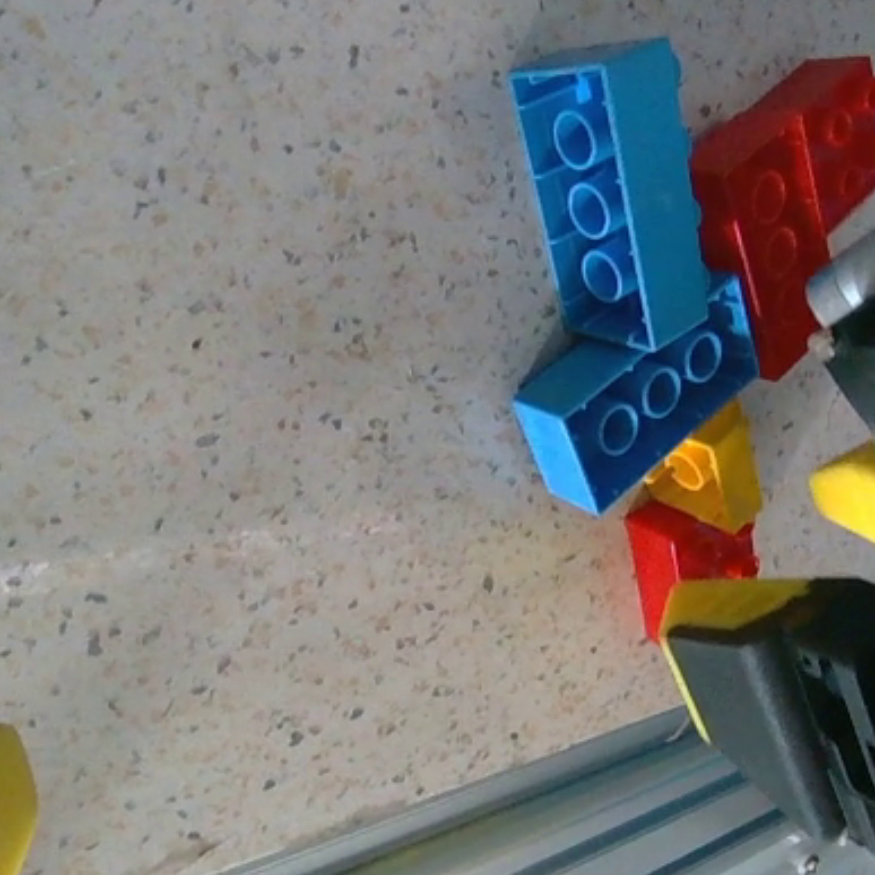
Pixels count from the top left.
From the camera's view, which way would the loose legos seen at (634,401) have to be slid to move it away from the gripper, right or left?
right
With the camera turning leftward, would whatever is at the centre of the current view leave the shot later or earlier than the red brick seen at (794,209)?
later
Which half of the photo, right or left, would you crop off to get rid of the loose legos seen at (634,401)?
right
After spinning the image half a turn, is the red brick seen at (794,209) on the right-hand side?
no
